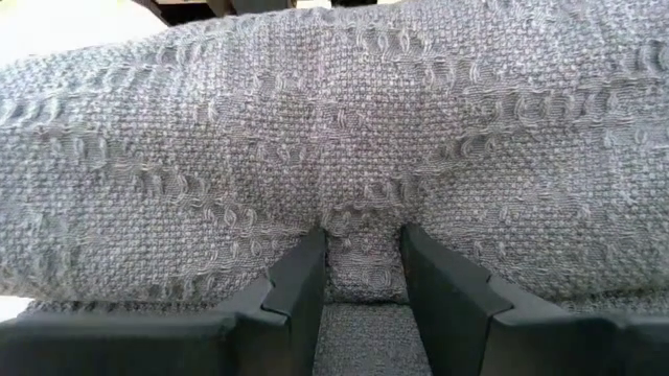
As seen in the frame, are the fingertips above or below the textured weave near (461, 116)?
below
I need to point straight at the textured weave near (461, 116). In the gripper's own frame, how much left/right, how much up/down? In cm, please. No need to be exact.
3 cm to the right; 4 cm up
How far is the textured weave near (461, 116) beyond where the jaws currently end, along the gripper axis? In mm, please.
11 mm
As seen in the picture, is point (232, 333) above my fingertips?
no
